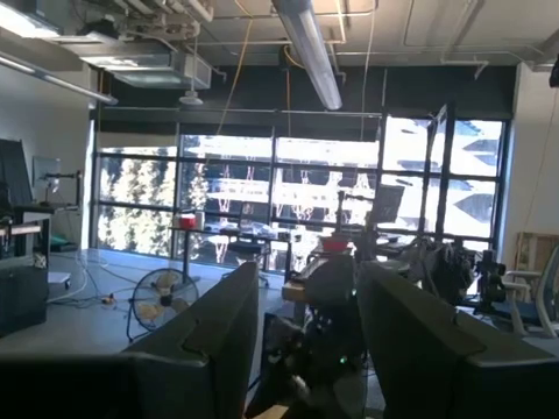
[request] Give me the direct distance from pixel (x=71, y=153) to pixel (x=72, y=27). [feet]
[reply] The Euclidean distance from pixel (x=71, y=153) to pixel (x=72, y=27) measures 7.3 ft.
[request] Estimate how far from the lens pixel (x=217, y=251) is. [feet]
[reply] Pixel (x=217, y=251) is at a depth of 15.2 ft.
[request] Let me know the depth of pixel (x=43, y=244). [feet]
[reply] Pixel (x=43, y=244) has a depth from the camera of 11.5 ft.
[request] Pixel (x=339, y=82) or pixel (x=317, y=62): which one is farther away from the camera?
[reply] Seen from the camera, of pixel (x=339, y=82) and pixel (x=317, y=62) the further one is pixel (x=339, y=82).
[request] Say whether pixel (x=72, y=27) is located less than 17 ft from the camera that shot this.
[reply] yep
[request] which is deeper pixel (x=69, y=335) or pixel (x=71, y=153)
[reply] In this photo, of pixel (x=69, y=335) and pixel (x=71, y=153), the more distant one is pixel (x=71, y=153).
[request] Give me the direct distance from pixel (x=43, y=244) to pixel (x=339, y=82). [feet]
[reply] The vector from pixel (x=43, y=244) to pixel (x=339, y=82) has a length of 12.0 ft.
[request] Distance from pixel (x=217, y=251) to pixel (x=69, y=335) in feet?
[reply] The straight-line distance between pixel (x=69, y=335) and pixel (x=217, y=251) is 6.5 ft.
